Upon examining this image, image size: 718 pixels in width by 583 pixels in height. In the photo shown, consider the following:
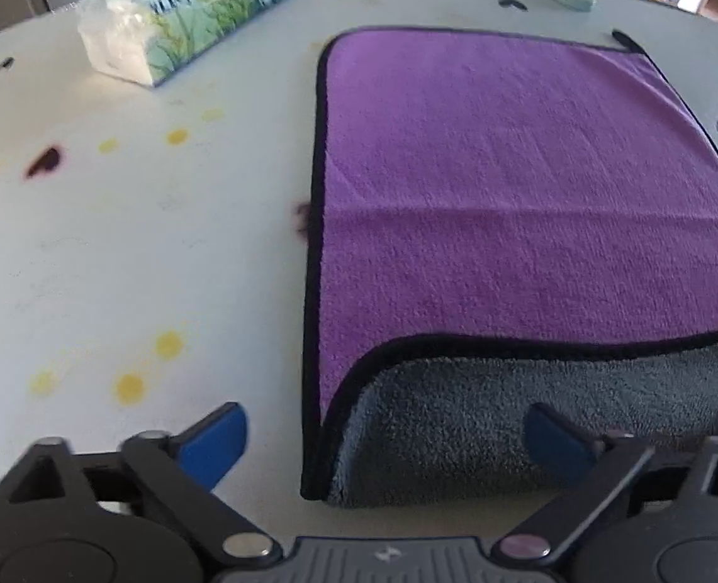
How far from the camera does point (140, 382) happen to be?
188 mm

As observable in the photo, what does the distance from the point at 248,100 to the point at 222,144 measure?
43 mm

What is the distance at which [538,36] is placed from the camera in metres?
0.329

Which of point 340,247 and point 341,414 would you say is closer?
point 341,414

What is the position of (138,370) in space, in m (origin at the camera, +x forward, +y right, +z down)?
(0.191, -0.099, 0.035)

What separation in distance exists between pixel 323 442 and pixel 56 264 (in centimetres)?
18.1

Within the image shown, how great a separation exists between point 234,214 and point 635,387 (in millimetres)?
206

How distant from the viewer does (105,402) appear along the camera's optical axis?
183 millimetres

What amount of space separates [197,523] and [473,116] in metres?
0.264

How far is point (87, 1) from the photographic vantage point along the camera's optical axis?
0.800 ft

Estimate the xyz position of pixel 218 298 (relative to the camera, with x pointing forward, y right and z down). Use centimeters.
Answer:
(20.8, -6.4, 0.3)

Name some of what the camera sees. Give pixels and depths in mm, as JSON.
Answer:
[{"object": "tissue pack", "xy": [187, 5], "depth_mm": 256}, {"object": "white table", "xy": [73, 250], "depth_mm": 222}, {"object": "purple towel", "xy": [527, 181], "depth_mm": 240}, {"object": "grey underside", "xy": [513, 388], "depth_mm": 165}]

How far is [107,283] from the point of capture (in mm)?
212

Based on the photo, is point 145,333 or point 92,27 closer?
point 145,333

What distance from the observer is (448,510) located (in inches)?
6.43

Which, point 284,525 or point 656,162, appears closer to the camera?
point 284,525

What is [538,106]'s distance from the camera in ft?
0.898

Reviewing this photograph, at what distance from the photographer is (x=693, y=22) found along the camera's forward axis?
39.9 centimetres
